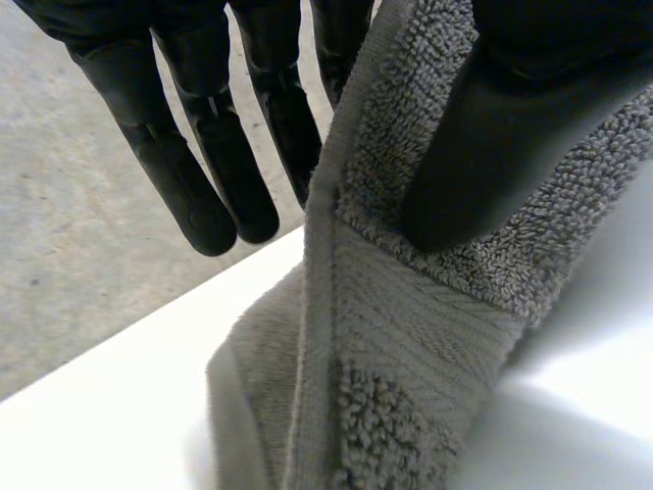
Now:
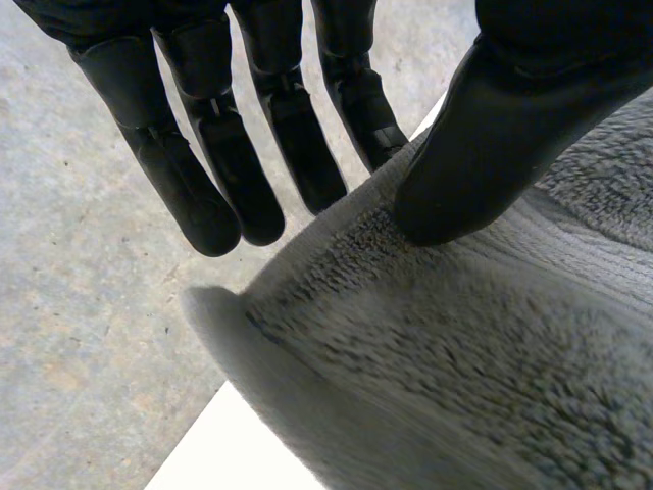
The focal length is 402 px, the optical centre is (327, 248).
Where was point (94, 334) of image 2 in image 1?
out of view
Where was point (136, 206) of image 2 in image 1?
[52, 147]
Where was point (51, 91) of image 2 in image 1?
[2, 3]
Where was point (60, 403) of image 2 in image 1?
out of view
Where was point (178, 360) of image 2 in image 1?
[34, 317]
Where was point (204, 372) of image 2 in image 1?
[60, 339]
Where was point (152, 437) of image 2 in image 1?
out of view
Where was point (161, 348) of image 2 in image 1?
[20, 299]
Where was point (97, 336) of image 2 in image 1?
out of view
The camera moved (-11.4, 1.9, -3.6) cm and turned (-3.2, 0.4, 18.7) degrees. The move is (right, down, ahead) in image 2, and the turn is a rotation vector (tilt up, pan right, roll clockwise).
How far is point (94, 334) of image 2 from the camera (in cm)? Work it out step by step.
In image 1: out of view, so can't triangulate
Estimated depth: about 45.4 cm
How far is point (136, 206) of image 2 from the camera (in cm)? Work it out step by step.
In image 1: (52, 147)
Lens distortion: small
Corrected for the turn = (52, 147) rotated by (3.2, -0.4, -18.7) degrees = (23, 219)
Parallax in x = 23 - 136 = -113 px
Pixels from centre = 23 - 327 = -304 px
Depth = (focal length * move right - pixels from centre * move ahead) / parallax = (402 * (-11.4) - (-304) * (-3.6)) / (-113) = (-4582.8 - 1094.4) / (-113) = -5677.2 / (-113) = 50.2 cm
